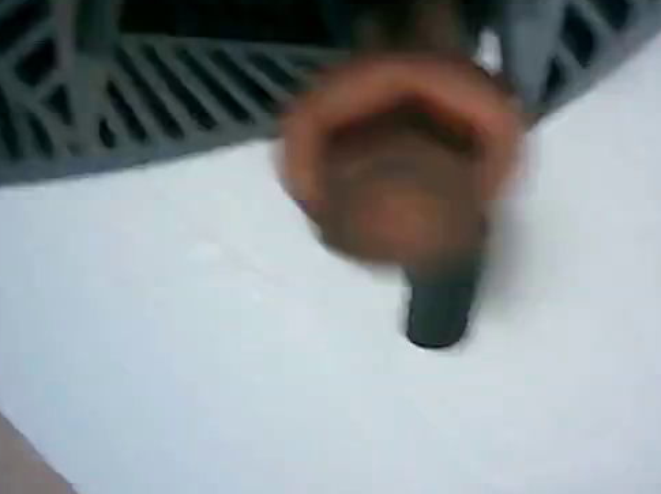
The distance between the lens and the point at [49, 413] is 231 millimeters.
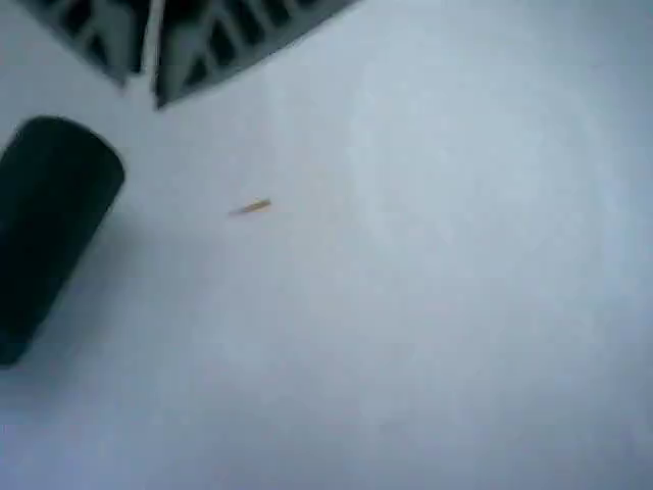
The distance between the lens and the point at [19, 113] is 182 millimeters.
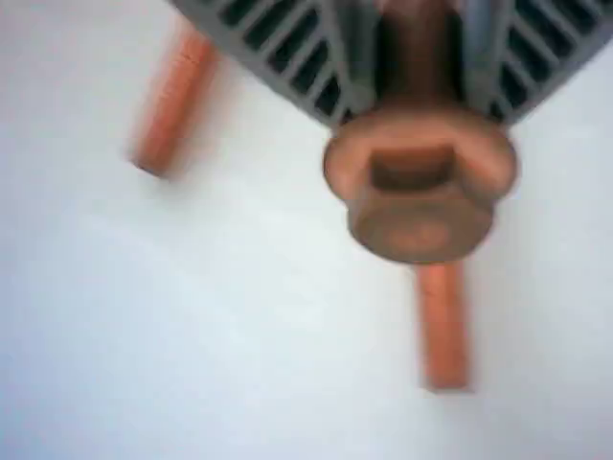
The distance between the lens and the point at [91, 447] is 205 millimeters.
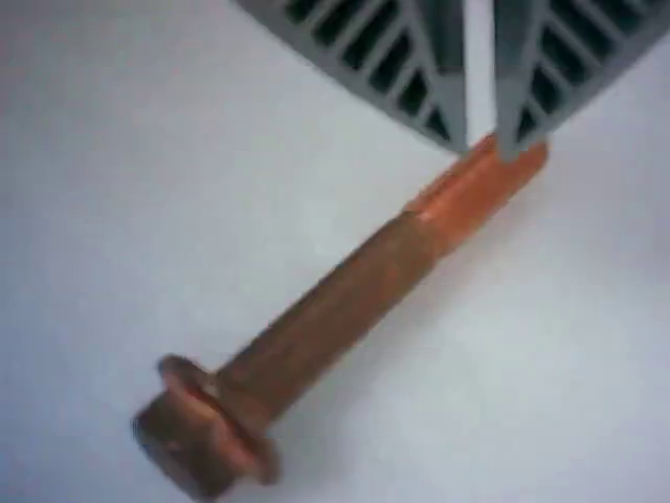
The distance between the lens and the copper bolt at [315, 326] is 140 millimeters.
